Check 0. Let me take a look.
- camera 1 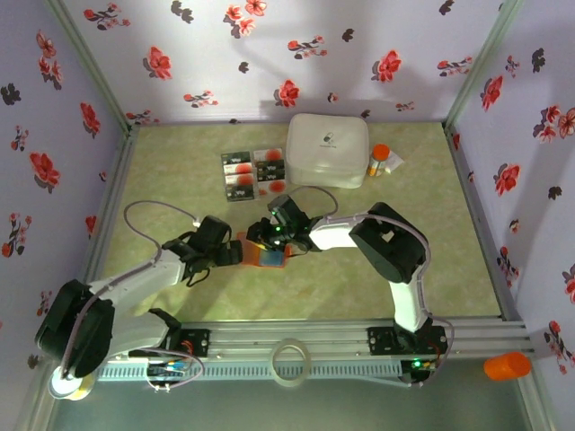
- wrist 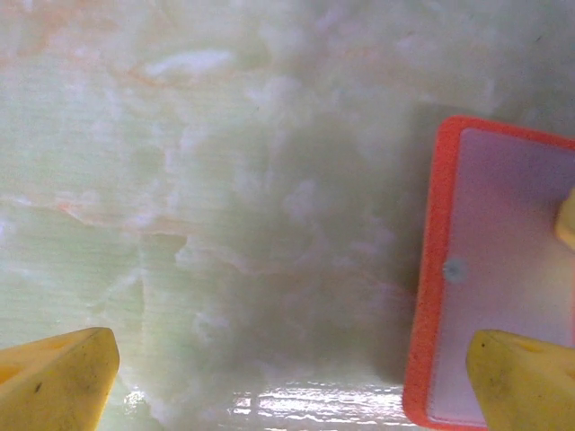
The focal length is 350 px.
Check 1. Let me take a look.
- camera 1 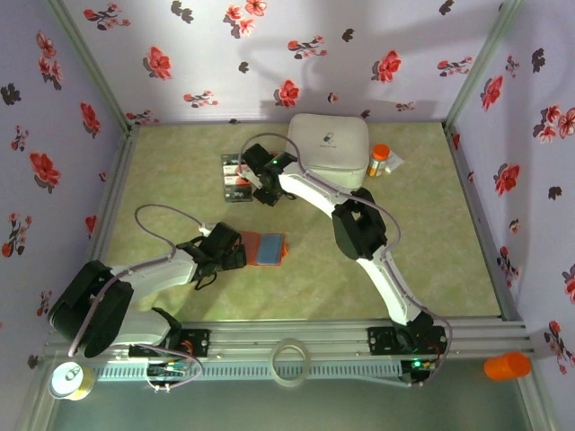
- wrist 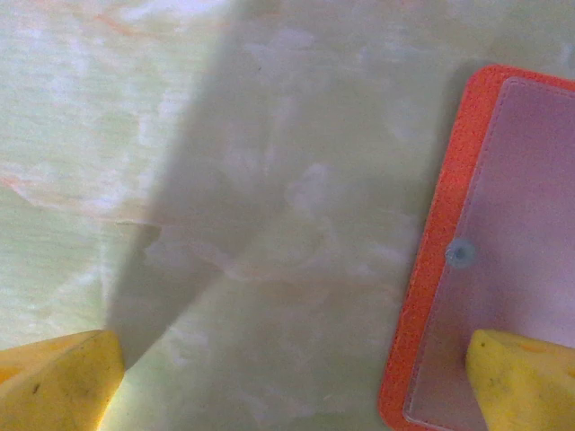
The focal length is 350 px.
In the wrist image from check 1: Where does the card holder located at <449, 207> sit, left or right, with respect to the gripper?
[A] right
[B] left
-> [A]
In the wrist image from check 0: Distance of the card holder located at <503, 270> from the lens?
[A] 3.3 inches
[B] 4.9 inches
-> [B]
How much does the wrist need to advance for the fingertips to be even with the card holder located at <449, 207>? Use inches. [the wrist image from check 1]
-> 0.7 inches.
